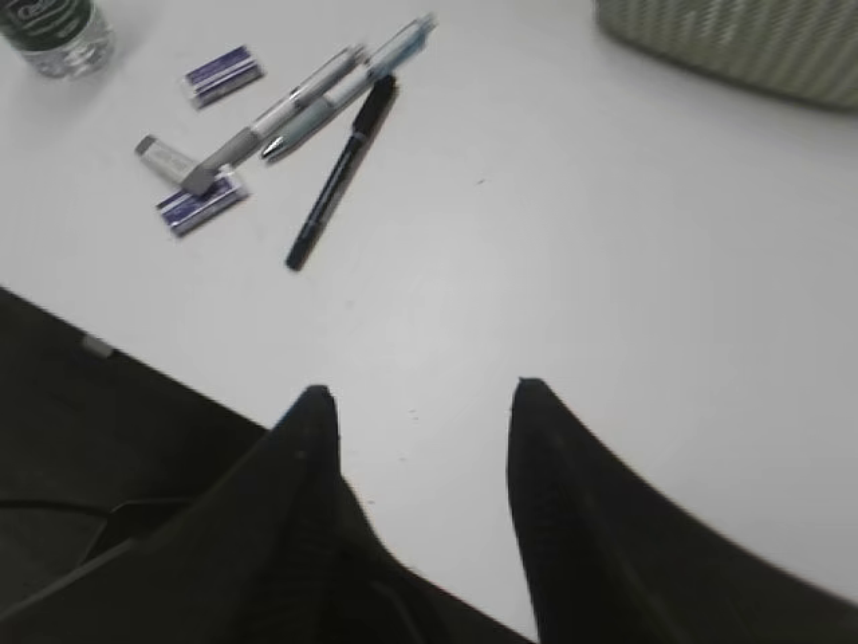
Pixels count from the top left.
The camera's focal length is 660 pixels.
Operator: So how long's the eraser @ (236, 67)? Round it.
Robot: 2 inches.
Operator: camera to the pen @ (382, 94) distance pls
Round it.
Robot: 15 inches.
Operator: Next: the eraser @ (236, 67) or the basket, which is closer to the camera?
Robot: The basket.
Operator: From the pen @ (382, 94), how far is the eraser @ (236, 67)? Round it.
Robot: 4 inches.
